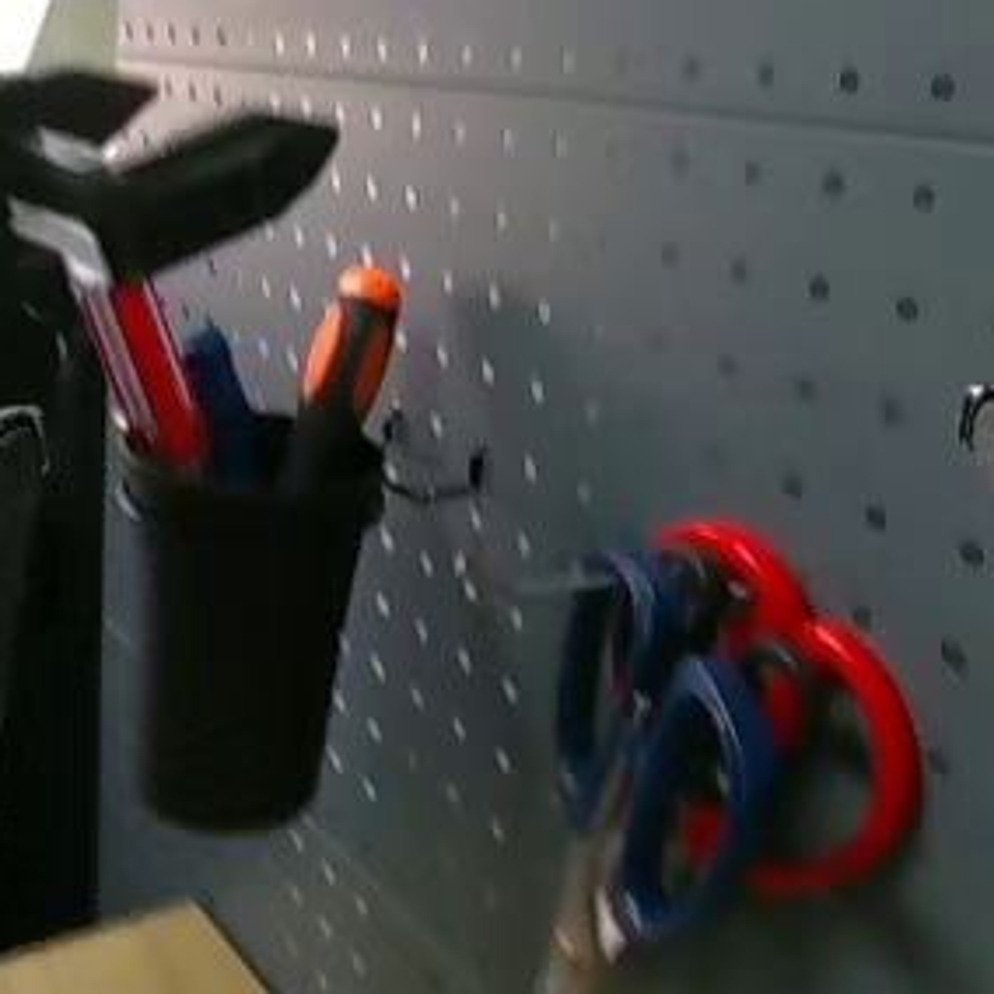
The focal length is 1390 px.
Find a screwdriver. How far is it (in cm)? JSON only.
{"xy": [355, 341], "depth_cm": 40.5}
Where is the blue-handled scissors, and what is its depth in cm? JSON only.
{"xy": [656, 719], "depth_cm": 34.4}
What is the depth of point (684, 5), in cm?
34.3
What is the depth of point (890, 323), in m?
0.30
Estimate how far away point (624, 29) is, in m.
0.36
